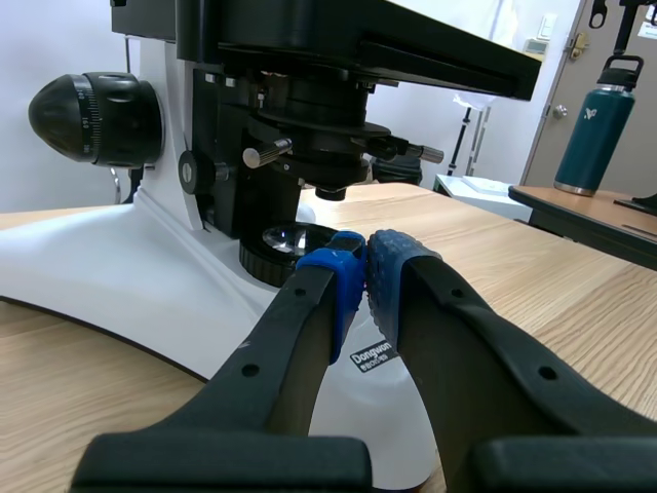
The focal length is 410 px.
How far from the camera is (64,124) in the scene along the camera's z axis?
0.682 ft

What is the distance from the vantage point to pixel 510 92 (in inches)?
6.63

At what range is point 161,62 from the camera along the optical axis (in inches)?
8.74

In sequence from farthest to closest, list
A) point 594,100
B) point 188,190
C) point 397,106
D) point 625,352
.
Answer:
1. point 397,106
2. point 594,100
3. point 625,352
4. point 188,190

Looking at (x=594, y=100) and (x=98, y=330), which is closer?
(x=98, y=330)

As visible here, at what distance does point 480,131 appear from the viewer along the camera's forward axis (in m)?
2.68

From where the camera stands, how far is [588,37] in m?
2.45

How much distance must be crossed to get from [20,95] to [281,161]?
3.937ft

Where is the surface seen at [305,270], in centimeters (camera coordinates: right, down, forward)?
(-0.7, 0.4, 10.3)

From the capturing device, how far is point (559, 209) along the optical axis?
79.6 centimetres

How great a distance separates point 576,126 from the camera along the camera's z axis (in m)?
0.93

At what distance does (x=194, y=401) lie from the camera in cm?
6.2

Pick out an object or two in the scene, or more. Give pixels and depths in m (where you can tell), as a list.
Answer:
- small protruding lever (268, 155)
- diaphragm (313, 117): 0.168 m

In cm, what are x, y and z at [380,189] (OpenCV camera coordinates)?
(8.4, -11.2, 70.2)

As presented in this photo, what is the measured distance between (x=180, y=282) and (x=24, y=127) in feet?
3.83

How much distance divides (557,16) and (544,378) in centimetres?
312.4

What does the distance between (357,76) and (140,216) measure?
0.17 metres

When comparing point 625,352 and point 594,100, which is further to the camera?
point 594,100
